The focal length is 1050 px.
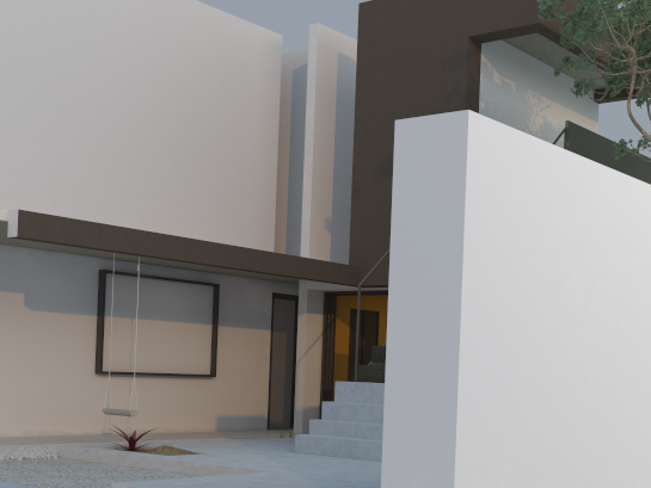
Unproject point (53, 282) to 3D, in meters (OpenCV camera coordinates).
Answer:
(-3.22, 0.46, 12.68)

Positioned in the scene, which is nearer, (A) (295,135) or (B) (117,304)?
(B) (117,304)

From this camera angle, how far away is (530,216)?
6.15m

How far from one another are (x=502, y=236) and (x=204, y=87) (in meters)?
9.45

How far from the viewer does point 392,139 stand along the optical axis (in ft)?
45.4

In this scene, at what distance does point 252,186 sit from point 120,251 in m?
4.58

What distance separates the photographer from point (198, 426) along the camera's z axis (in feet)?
46.9

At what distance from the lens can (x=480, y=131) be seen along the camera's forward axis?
5760mm

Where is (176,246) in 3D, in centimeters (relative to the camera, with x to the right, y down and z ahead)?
(-161, 4, 1157)

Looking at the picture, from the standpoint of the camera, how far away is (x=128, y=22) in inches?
543

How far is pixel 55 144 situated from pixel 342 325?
490cm

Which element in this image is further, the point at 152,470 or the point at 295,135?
the point at 295,135

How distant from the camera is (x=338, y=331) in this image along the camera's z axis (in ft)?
50.4

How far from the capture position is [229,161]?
1503 cm

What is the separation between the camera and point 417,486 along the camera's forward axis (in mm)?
5586

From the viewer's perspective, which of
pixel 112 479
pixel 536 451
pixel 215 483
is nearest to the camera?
pixel 536 451

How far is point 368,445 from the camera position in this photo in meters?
9.89

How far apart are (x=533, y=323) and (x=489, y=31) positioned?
300 inches

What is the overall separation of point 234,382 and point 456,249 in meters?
9.65

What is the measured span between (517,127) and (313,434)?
222 inches

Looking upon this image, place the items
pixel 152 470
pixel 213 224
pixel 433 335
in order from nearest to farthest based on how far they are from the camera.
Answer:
1. pixel 433 335
2. pixel 152 470
3. pixel 213 224

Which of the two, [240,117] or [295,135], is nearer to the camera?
[240,117]

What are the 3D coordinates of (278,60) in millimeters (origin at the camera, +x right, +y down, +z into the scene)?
(-669, -2664, 15921)
